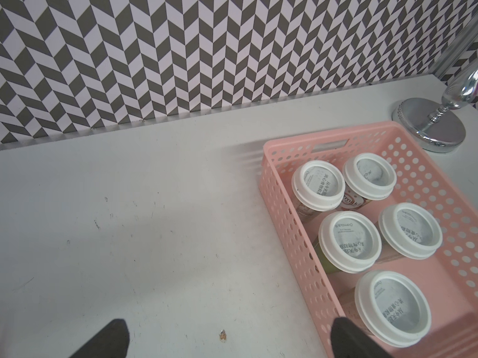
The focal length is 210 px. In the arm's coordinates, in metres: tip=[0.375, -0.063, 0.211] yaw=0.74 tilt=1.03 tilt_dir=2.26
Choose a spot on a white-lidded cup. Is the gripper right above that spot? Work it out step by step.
White-lidded cup: at (385, 305)
Going straight down, the gripper lands at: (206, 336)
Error right in the image ≈ 0.196 m
Error up in the image ≈ 0.026 m
Image right, in the arm's axes = (cos(yaw), sin(yaw)) = (cos(0.74), sin(0.74)) = (0.738, 0.674)
Image up, in the arm's axes = (-sin(yaw), cos(yaw)) = (-0.674, 0.738)
Move = error right · image right + error up · image up = 0.196 · (0.738, 0.674) + 0.026 · (-0.674, 0.738) = (0.127, 0.151) m
New position = tip + move = (0.375, -0.063) + (0.127, 0.151) = (0.502, 0.088) m
Distance to move = √(0.127² + 0.151²) = 0.197 m
Lined up (within 0.02 m)? 0.197 ≥ 0.02, so no
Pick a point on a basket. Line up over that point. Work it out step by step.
Basket: at (458, 277)
Going straight down, the gripper lands at: (206, 336)
Error right in the image ≈ 0.373 m
Error up in the image ≈ 0.071 m
Image right, in the arm's axes = (cos(yaw), sin(yaw)) = (cos(0.74), sin(0.74)) = (0.738, 0.674)
Image up, in the arm's axes = (-sin(yaw), cos(yaw)) = (-0.674, 0.738)
Move = error right · image right + error up · image up = 0.373 · (0.738, 0.674) + 0.071 · (-0.674, 0.738) = (0.227, 0.304) m
New position = tip + move = (0.375, -0.063) + (0.227, 0.304) = (0.602, 0.241) m
Distance to move = √(0.227² + 0.304²) = 0.379 m
Lined up to begin with (within 0.02 m)? 0.379 ≥ 0.02, so no
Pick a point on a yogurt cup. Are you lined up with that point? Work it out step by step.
Yogurt cup: at (370, 176)
Going straight down, the gripper lands at: (206, 336)
Error right in the image ≈ 0.244 m
Error up in the image ≈ 0.197 m
Image right, in the arm's axes = (cos(yaw), sin(yaw)) = (cos(0.74), sin(0.74)) = (0.738, 0.674)
Image up, in the arm's axes = (-sin(yaw), cos(yaw)) = (-0.674, 0.738)
Move = error right · image right + error up · image up = 0.244 · (0.738, 0.674) + 0.197 · (-0.674, 0.738) = (0.047, 0.310) m
New position = tip + move = (0.375, -0.063) + (0.047, 0.310) = (0.422, 0.247) m
Distance to move = √(0.047² + 0.310²) = 0.314 m
Lined up (within 0.02 m)? 0.314 ≥ 0.02, so no
